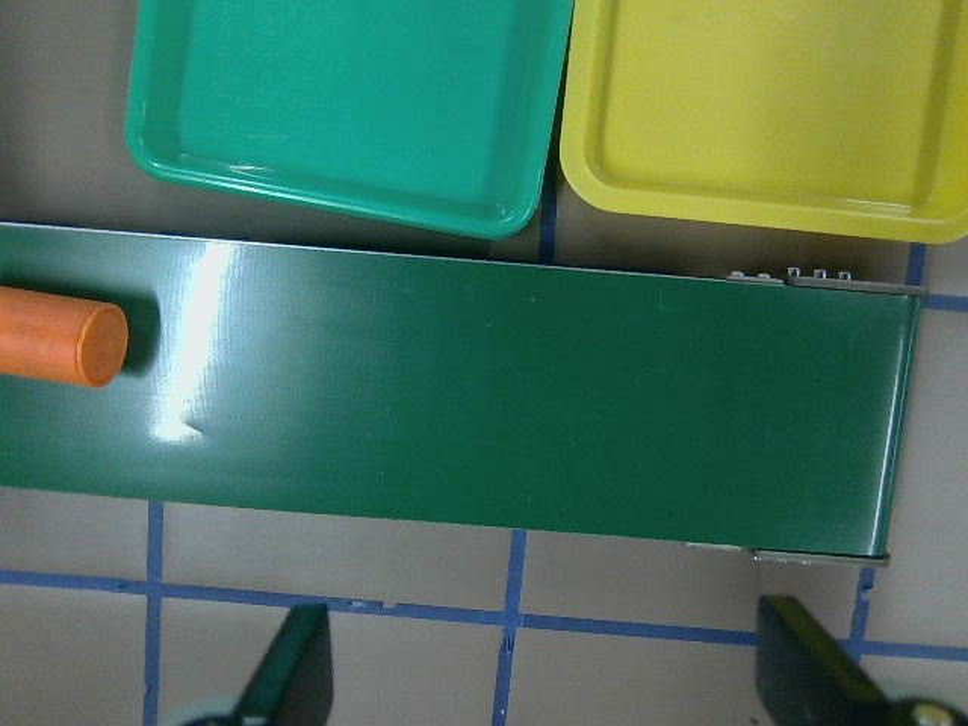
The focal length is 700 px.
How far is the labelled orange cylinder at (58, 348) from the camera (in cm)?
36.7
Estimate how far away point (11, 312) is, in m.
0.36
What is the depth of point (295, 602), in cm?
48.1
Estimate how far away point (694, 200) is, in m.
0.41
